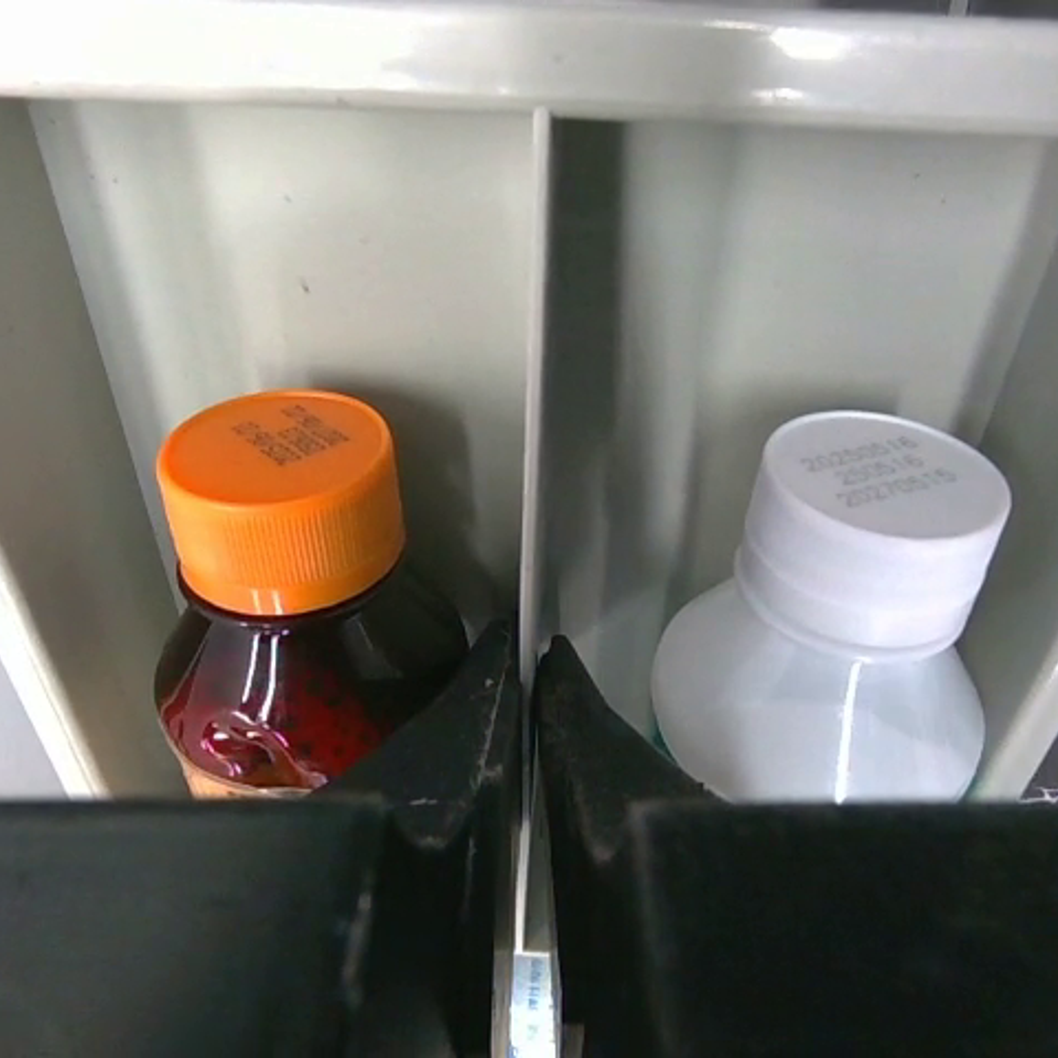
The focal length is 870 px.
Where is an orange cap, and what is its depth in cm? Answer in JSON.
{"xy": [281, 494], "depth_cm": 11.6}
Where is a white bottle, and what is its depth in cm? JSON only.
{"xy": [810, 682], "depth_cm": 12.3}
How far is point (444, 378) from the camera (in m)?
0.146
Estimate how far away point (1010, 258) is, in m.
0.134
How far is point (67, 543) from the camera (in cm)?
14.5
